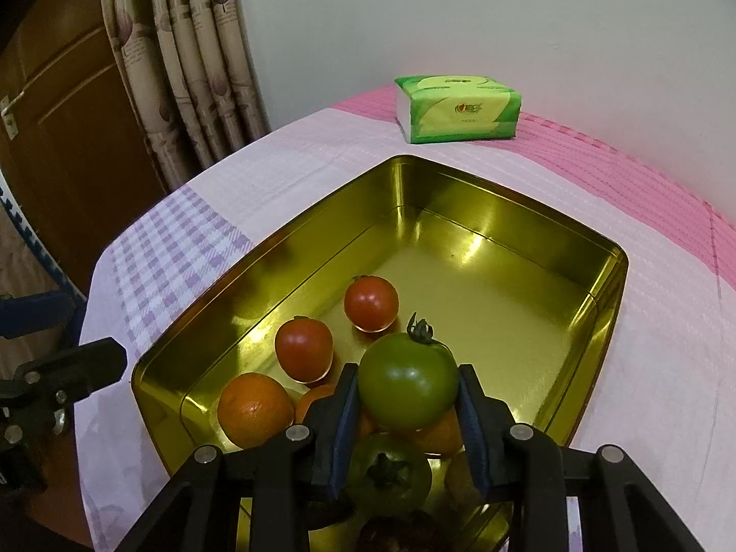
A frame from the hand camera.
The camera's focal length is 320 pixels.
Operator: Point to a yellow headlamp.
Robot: not in the image
Operator: So how far away from us is the dark fruit near (401, 550) in this picture?
Robot: around 89 millimetres
Operator: Does the width of the green tomato near (409, 387) exceed 25 millimetres?
Robot: yep
Operator: Give a pixel on a green tissue pack, and its distance along the optical axis in millimeters.
Robot: (457, 108), 301 millimetres
